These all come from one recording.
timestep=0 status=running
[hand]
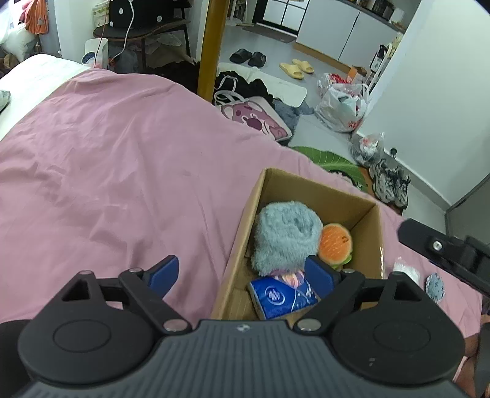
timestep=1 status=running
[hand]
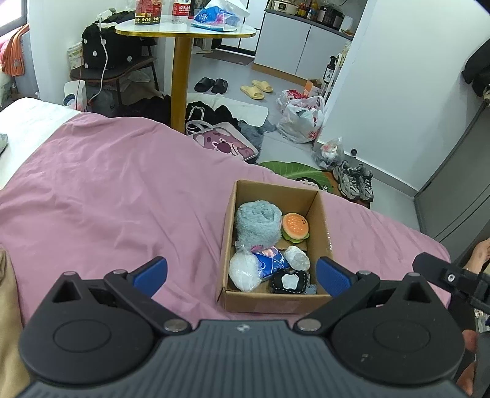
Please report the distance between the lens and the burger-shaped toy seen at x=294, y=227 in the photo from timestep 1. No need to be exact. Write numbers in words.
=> Forty centimetres.
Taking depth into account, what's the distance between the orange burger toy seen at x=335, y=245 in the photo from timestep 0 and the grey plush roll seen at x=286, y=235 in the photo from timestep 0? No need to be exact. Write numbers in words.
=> Nine centimetres.
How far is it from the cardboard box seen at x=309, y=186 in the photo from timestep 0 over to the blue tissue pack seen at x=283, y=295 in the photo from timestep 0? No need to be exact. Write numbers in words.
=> Thirteen centimetres.
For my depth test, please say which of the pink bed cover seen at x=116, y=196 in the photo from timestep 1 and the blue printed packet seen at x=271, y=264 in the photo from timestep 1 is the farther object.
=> The pink bed cover.
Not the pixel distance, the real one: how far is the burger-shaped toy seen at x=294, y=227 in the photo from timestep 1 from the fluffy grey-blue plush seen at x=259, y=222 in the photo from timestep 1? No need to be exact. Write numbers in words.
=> Eight centimetres.
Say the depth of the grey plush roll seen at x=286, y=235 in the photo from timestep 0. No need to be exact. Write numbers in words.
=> Twenty-four centimetres.
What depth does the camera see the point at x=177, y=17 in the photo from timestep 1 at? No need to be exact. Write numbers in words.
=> Fifty-seven centimetres.
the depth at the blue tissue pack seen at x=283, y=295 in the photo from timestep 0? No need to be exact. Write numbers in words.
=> Twenty-four centimetres.
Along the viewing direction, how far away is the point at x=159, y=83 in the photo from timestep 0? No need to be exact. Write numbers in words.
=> Forty-two centimetres.
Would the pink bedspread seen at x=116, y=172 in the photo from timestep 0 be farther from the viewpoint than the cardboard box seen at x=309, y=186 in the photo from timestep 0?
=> Yep.
